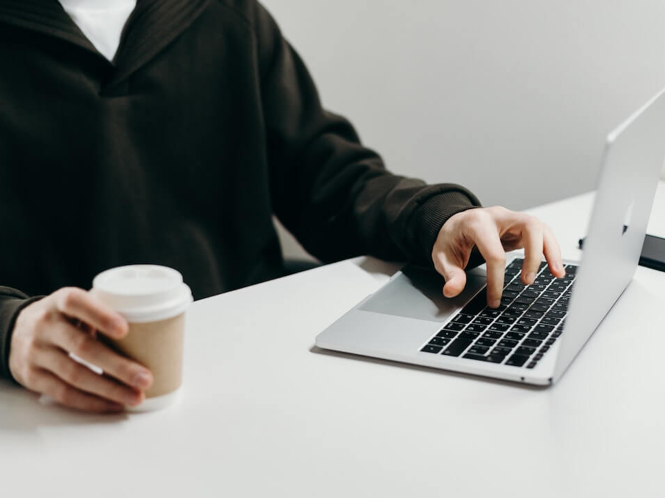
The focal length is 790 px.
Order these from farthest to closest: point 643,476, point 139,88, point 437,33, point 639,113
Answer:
point 437,33 > point 139,88 > point 639,113 > point 643,476

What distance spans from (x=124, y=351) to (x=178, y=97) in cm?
66

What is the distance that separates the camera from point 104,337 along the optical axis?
2.01ft

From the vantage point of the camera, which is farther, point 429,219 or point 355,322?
point 429,219

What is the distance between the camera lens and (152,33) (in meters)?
1.15

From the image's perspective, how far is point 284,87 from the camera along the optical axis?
1316 millimetres

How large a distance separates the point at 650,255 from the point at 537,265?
0.75 feet

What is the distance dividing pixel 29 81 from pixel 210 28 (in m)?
0.30

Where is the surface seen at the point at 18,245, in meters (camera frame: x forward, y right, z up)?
(1.08, -0.43, 0.00)

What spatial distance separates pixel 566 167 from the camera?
1.53 metres

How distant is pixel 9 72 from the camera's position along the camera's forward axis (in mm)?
1051

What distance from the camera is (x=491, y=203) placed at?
169cm

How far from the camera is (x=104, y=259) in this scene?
1142mm

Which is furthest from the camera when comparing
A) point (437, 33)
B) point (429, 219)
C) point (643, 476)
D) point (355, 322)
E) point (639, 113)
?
point (437, 33)

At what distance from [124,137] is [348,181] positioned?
13.7 inches

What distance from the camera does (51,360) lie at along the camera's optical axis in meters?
0.63

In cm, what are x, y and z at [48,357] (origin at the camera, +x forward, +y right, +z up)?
(63, -23, -9)

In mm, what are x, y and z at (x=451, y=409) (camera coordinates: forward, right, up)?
(658, 100, -134)

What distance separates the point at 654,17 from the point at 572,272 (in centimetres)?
62

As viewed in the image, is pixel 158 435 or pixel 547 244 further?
pixel 547 244

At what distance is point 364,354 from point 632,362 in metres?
0.26

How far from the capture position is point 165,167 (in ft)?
3.94

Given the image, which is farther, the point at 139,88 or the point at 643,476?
the point at 139,88
